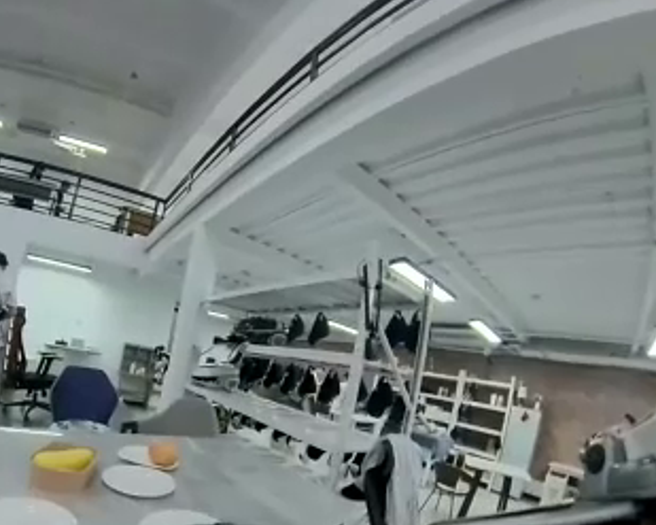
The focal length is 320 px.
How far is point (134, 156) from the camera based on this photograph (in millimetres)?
4861

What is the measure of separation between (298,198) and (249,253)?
1.239m

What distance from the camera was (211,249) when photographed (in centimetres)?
319.0

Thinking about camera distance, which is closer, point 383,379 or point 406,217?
point 383,379

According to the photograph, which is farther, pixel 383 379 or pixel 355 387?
pixel 383 379

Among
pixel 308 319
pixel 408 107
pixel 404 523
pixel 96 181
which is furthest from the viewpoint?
pixel 96 181

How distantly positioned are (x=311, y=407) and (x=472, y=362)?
432.2 centimetres

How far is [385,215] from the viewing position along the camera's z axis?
2.807 m

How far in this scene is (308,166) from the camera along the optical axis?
230.1cm

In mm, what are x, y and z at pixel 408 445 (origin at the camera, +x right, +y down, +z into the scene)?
(400, 759, 1309)

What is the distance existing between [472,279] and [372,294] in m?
2.796

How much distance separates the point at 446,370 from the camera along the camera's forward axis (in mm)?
5756

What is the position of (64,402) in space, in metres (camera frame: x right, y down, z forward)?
(-1.469, 0.725, 1.281)

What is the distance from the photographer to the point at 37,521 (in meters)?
0.199

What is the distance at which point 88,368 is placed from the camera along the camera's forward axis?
4.941 ft

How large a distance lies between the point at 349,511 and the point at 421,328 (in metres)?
1.381

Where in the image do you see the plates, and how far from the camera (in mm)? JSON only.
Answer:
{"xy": [20, 523], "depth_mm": 179}

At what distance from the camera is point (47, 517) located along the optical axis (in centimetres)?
21.7
